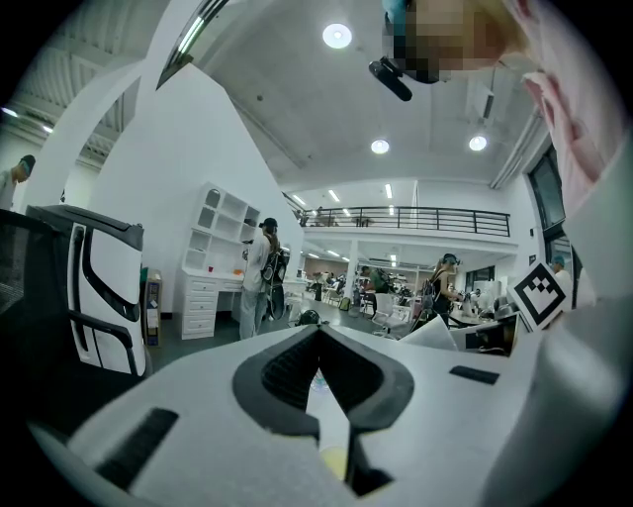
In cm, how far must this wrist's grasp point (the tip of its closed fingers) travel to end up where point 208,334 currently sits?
202.9

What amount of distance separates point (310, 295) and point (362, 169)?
5413 millimetres

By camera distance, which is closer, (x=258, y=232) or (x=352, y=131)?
(x=258, y=232)

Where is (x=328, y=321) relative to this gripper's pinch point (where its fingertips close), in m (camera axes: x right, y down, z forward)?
(0.279, 1.490, 3.033)

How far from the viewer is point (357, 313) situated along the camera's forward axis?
3.971 m

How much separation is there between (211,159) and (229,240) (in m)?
1.220

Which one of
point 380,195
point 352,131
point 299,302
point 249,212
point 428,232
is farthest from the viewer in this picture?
point 380,195

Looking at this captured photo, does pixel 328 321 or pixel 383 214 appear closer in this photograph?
pixel 328 321

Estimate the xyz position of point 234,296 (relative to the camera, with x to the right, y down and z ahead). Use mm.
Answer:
(-1365, 746, 2274)

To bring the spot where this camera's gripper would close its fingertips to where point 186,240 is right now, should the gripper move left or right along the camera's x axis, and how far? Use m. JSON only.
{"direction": "left", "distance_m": 1.573}

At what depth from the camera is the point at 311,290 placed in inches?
238.89

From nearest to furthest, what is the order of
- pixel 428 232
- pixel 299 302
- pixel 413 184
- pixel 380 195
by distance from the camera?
pixel 299 302 < pixel 428 232 < pixel 413 184 < pixel 380 195

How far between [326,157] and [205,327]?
6.881 meters

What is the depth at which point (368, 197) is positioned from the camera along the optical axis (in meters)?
6.581

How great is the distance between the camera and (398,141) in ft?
13.447

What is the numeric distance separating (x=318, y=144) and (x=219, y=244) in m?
5.533

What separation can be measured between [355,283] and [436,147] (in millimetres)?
5674

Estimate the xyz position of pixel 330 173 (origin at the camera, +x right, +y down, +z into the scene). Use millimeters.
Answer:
(631, -3348, 5891)

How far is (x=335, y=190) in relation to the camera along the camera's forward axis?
6.633 metres

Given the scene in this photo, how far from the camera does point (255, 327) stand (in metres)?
1.766

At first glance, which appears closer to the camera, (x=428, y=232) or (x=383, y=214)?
(x=428, y=232)

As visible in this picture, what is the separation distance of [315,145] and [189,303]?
6463 millimetres

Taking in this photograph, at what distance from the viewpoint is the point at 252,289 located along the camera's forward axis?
5.298 ft

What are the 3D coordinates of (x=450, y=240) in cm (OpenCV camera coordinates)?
(400.1, -36.3, 353.5)

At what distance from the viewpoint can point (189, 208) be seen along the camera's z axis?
155.2cm

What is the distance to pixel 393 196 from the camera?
6.161 m

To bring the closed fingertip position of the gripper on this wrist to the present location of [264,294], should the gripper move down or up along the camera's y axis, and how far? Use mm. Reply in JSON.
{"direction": "down", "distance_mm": 468}
